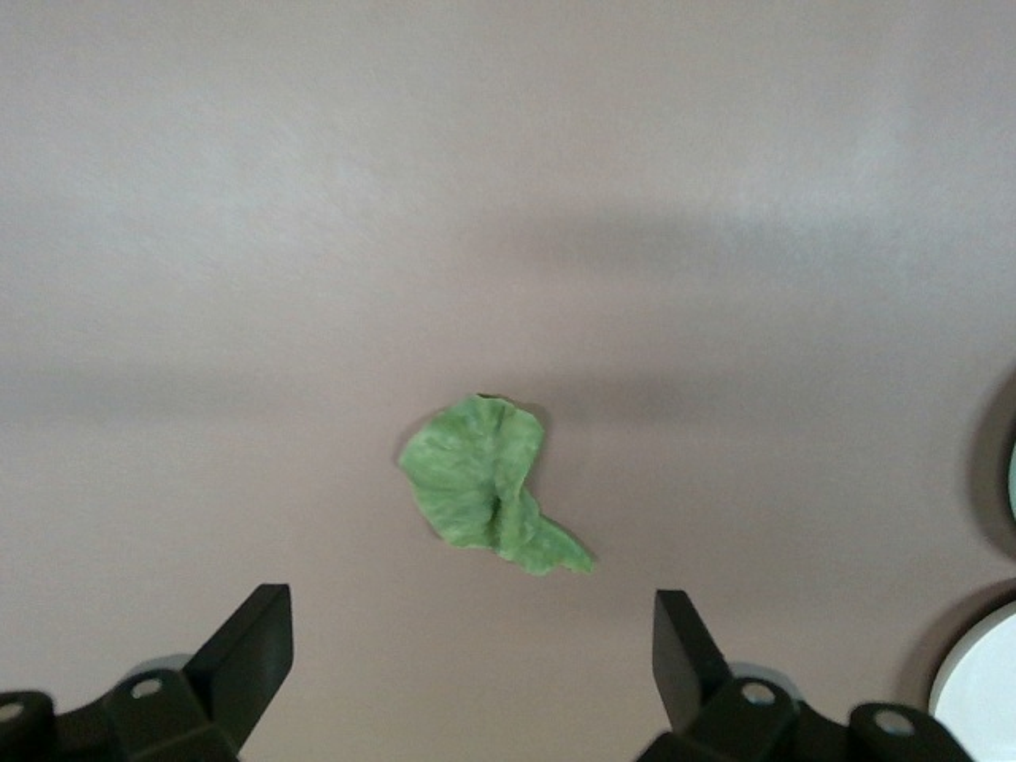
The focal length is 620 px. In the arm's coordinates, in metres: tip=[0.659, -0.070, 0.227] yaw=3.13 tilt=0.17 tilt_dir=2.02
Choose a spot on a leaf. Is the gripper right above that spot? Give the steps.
Leaf: at (467, 464)
Spot straight below the gripper: (467, 399)
Gap right in the picture ≈ -0.002 m
Gap up in the picture ≈ -0.042 m
Picture right, in the arm's axes = (cos(yaw), sin(yaw)) = (cos(3.13), sin(3.13)) = (-1.000, 0.012)
Picture up, in the arm's axes = (-sin(yaw), cos(yaw)) = (-0.012, -1.000)
Move = gap right * picture right + gap up * picture up = -0.002 * (-1.000, 0.012) + (-0.042) * (-0.012, -1.000) = (0.003, 0.042) m
Target = tip + move = (0.659, -0.070) + (0.003, 0.042) = (0.662, -0.028) m
Distance to move = sqrt(0.003^2 + 0.042^2) = 0.042 m
Lined up (within 0.02 m)? 0.042 >= 0.02, so no
